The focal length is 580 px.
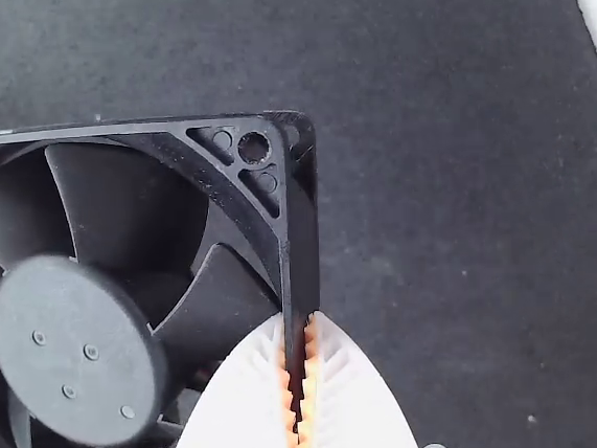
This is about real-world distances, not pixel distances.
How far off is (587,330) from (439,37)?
15.2 cm

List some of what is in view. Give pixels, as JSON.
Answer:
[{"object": "cooling fan", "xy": [76, 350]}]

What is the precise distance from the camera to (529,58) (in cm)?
23.7

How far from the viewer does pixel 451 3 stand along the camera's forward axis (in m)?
0.242

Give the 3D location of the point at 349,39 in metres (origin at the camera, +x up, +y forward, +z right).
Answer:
(0.084, 0.249, 0.023)

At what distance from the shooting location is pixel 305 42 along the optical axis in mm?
252

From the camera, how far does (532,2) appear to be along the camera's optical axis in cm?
23.6

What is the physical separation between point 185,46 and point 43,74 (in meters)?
0.084

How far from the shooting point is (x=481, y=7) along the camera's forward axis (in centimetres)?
24.0

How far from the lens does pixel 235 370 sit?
0.128m

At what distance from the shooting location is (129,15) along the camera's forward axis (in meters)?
0.264

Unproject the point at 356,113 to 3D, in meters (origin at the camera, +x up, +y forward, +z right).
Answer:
(0.049, 0.249, 0.025)

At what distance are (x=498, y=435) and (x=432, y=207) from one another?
113mm

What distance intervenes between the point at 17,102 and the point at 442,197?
0.226m

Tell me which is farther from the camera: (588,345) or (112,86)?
(112,86)

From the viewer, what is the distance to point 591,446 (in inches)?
9.14

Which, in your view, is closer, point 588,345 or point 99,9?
point 588,345
